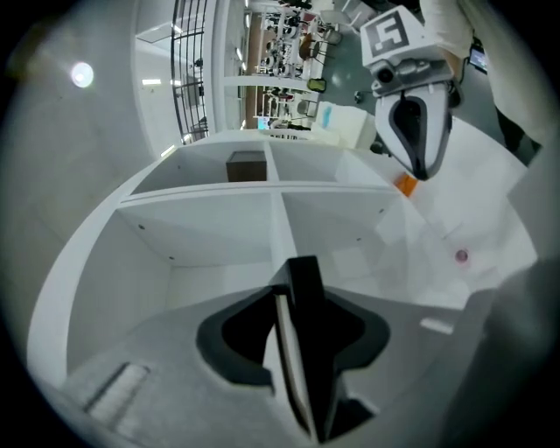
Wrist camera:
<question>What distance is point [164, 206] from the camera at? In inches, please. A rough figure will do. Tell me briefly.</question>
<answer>Close to 7 inches.</answer>
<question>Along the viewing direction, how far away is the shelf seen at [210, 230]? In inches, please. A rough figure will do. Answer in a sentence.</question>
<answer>It's roughly 10 inches from the lens.</answer>
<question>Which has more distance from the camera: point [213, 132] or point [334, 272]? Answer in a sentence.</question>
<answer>Point [213, 132] is deeper.</answer>
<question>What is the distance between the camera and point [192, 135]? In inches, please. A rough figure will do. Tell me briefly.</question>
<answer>Maybe 120 inches.</answer>
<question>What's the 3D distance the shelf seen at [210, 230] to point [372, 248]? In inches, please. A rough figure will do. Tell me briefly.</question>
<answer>Estimated: 18 inches.</answer>
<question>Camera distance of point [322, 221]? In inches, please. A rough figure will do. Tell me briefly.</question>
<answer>12 inches, roughly.</answer>
